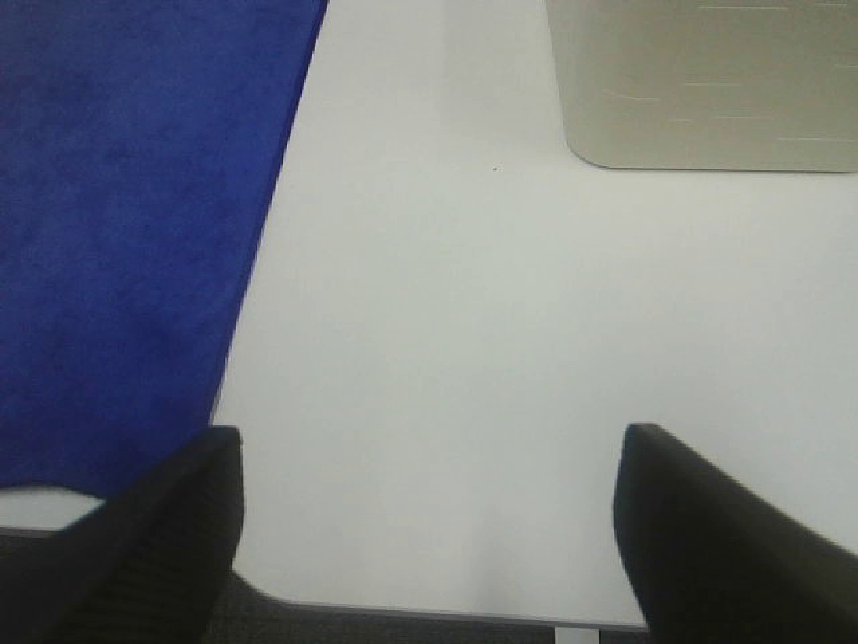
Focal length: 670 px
Is the blue towel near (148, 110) beyond where the jaws end up after a 16 centimeters advance along their pointing direction? Write 1 for yes and 0 for no.
1

Is the beige bin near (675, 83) beyond where the jaws end up after a 20 centimeters advance along their pointing direction? Write 1 for yes and 0 for no.
1

gripper has to go left to reach the beige bin? Write 1 for yes and 0 for no.
0

